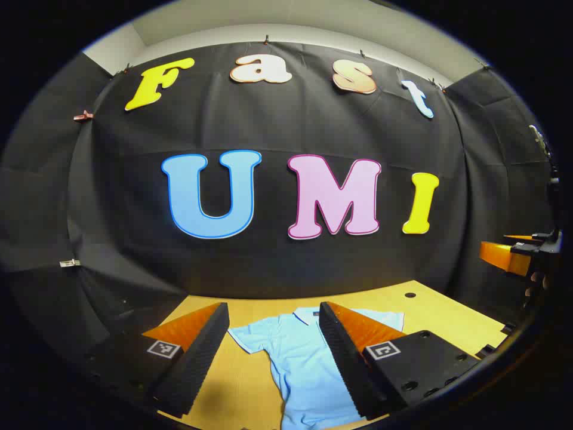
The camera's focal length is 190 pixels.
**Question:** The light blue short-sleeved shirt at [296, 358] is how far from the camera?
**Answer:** Roughly 34.7 cm.

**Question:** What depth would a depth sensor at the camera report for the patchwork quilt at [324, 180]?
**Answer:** I can't find the patchwork quilt in this picture.

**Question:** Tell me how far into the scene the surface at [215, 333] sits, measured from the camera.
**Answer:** It's 10.2 cm away.

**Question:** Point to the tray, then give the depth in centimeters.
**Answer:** No tray in view, so I can't say.

